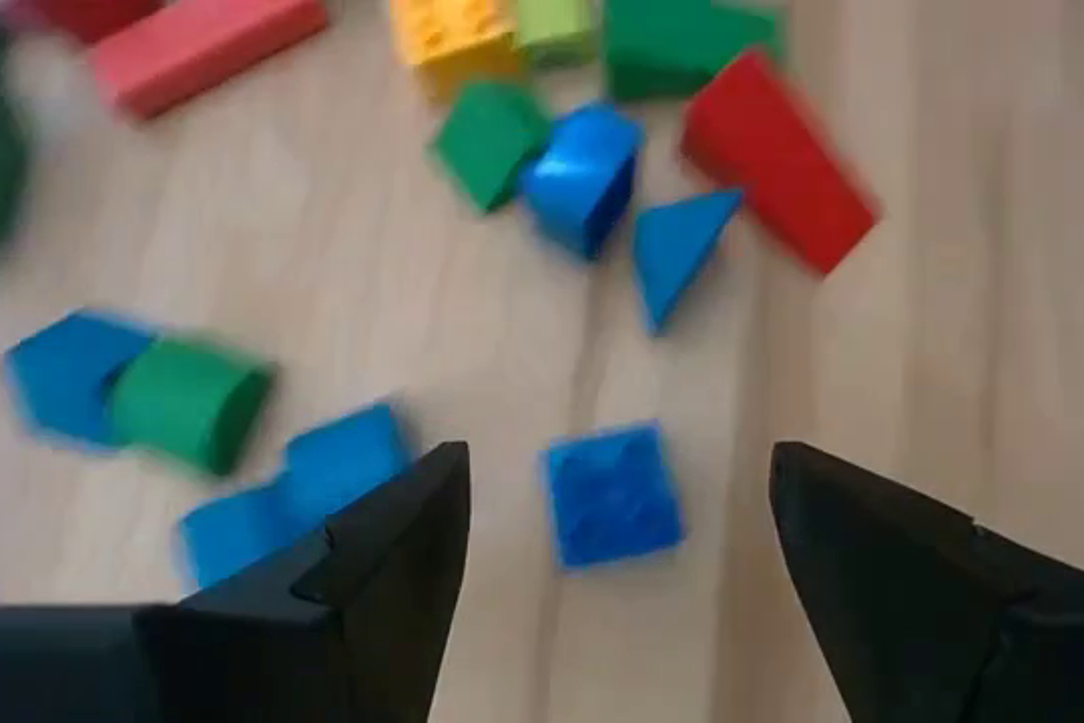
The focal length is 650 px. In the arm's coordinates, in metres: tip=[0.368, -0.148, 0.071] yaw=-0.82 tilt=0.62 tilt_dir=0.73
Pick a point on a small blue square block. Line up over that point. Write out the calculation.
Small blue square block: at (613, 493)
Spot straight below the gripper: (591, 505)
Offset right in the picture ≈ 0.006 m
Offset up in the picture ≈ 0.003 m
Picture right, in the arm's axes = (cos(yaw), sin(yaw)) = (cos(-0.82), sin(-0.82)) = (0.682, -0.731)
Picture up, in the arm's axes = (-sin(yaw), cos(yaw)) = (0.731, 0.682)
Move = offset right × picture right + offset up × picture up = 0.006 × (0.682, -0.731) + 0.003 × (0.731, 0.682) = (0.006, -0.002) m
Target = tip + move = (0.368, -0.148) + (0.006, -0.002) = (0.374, -0.150) m
Length of the move = √(0.006² + (-0.002)²) = 0.006 m
Lined up before the move (within 0.02 m)? 0.006 < 0.02, so yes
